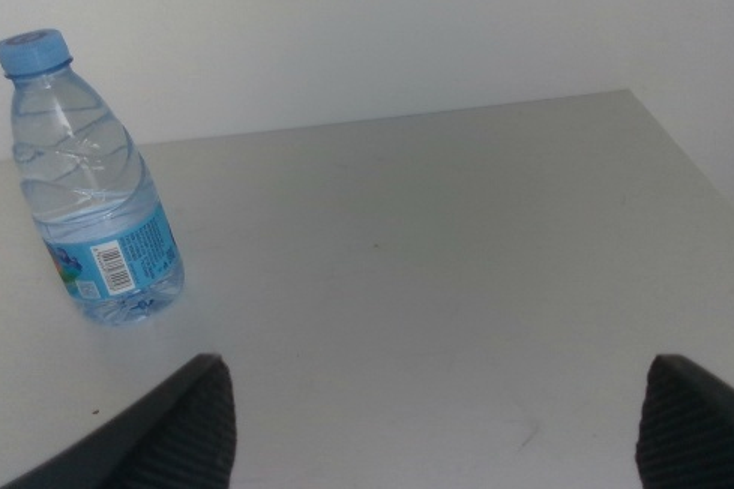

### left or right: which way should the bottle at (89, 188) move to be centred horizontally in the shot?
right

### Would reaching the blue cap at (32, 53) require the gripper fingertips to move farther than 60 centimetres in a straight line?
No.

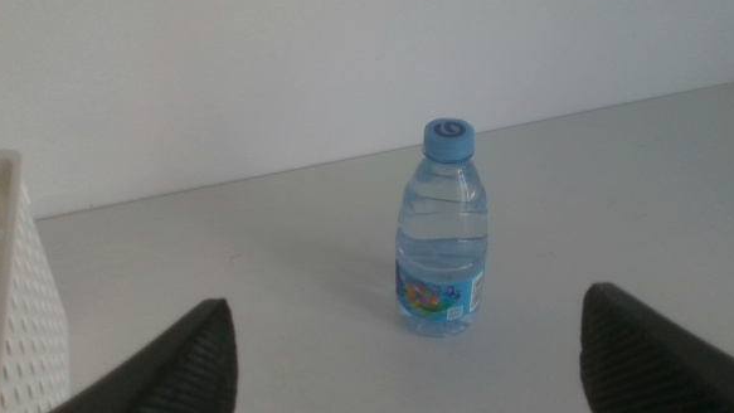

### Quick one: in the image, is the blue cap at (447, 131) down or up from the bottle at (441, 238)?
up

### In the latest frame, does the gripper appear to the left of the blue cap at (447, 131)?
Yes.

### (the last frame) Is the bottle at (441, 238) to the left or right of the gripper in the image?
right

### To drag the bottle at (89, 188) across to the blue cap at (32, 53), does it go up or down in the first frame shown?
up

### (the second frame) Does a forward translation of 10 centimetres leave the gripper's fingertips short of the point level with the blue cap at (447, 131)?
Yes.

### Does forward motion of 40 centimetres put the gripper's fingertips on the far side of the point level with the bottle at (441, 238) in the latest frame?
Yes.

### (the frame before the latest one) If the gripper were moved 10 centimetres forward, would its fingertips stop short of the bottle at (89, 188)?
Yes.

